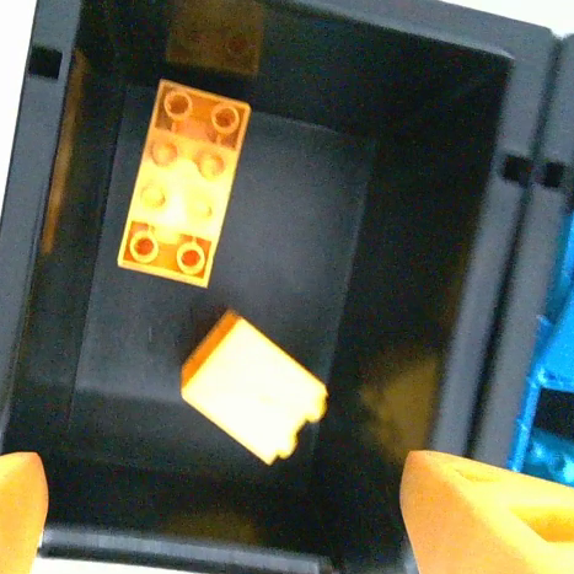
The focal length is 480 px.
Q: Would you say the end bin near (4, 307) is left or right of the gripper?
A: Left, as far as I can tell.
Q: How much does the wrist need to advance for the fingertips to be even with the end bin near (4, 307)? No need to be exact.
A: Something like 3 cm.
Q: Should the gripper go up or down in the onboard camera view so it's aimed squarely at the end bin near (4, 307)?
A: I'd say up.
